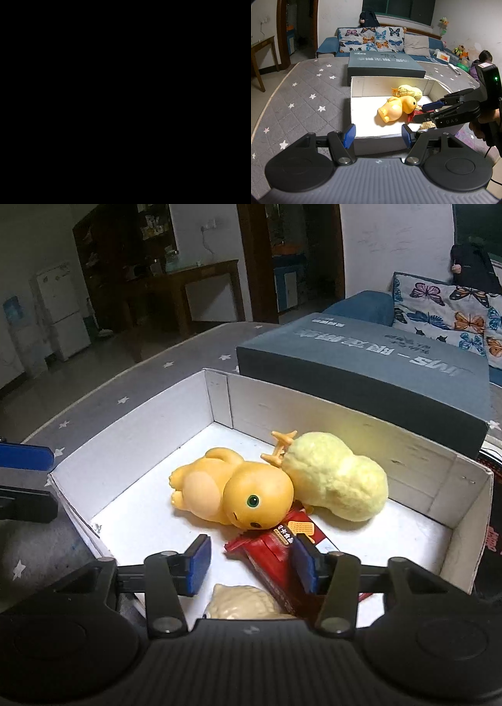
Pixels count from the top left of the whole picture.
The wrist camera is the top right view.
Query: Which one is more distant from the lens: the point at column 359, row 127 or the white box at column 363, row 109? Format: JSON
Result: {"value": "white box at column 363, row 109"}
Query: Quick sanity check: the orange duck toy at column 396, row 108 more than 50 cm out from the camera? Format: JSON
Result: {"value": false}
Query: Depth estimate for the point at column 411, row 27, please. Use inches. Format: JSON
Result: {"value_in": 97.4}
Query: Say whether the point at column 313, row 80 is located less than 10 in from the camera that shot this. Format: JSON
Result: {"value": false}
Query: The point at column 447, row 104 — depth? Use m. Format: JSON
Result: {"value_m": 0.242}
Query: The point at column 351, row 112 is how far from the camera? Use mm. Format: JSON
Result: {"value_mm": 202}
